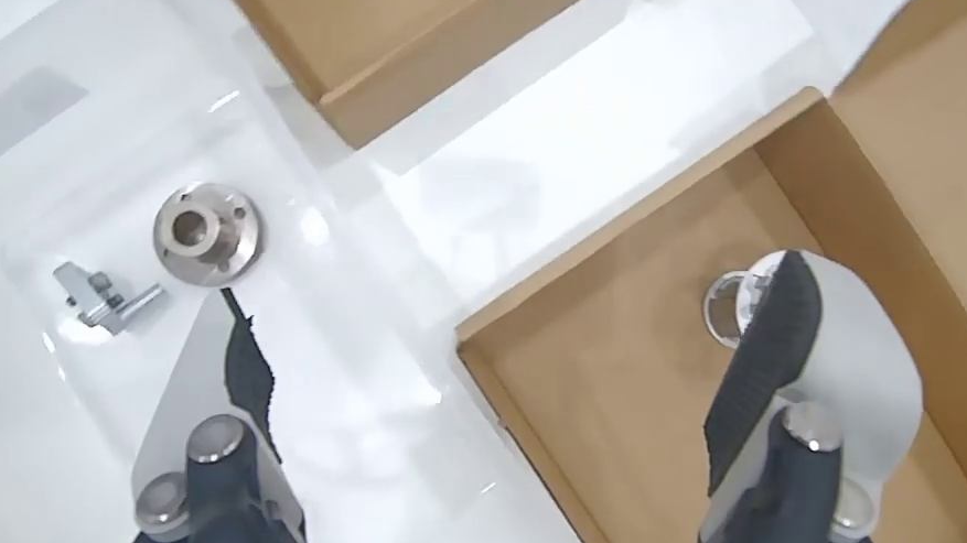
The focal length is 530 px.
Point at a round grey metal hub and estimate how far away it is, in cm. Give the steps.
Position in the image: (205, 225)
Endpoints: (200, 284), (214, 184)
Size in pixels = sqrt((214 - 200)^2 + (284 - 184)^2) = 101 px
True size ≈ 5.4 cm
Depth = focal length * true size / size in pixels = 530 * 5.4 / 101 = 28.3 cm
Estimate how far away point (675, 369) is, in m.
0.296
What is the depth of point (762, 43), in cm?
31.7
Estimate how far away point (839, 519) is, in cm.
7.7
